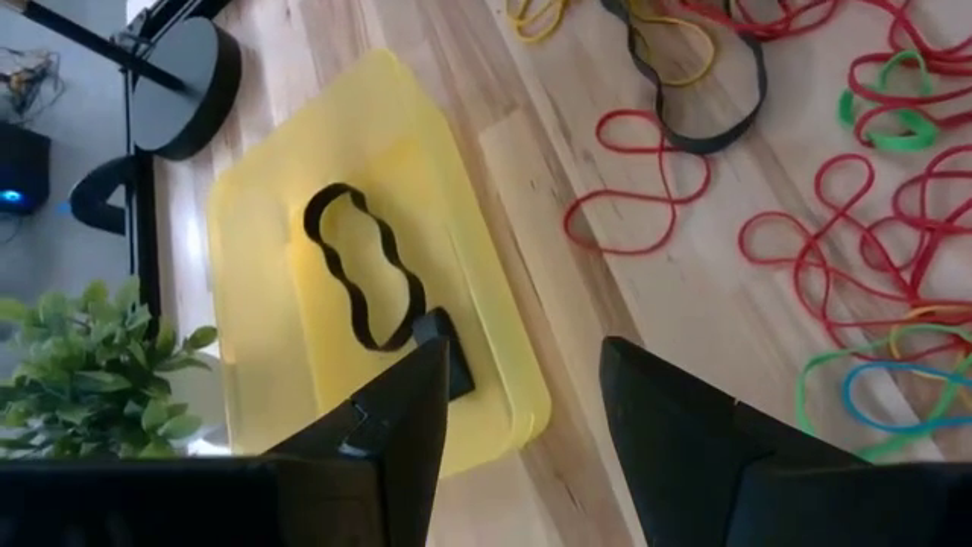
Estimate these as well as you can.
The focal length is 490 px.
lateral and vertical TCP move to the translucent yellow bin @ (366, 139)	10 centimeters left, 3 centimeters up.
tool tip to the translucent yellow bin along axis	28 centimeters.
